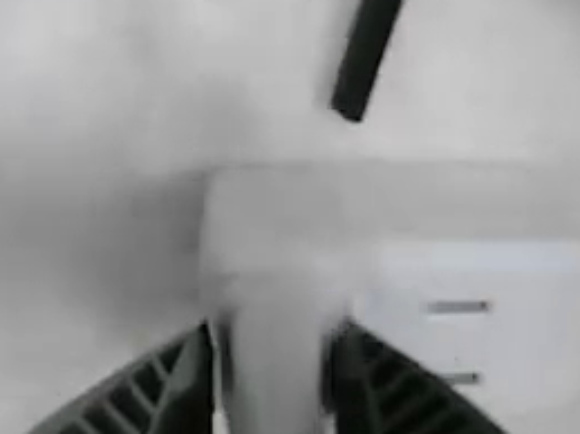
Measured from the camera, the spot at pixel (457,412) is 4.5 in away.
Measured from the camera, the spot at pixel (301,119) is 5.2 in away.
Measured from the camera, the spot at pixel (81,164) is 5.3 in away.
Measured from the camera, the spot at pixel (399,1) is 4.8 in away.
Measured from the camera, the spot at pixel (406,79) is 5.1 in away.
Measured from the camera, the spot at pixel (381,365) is 4.9 in away.
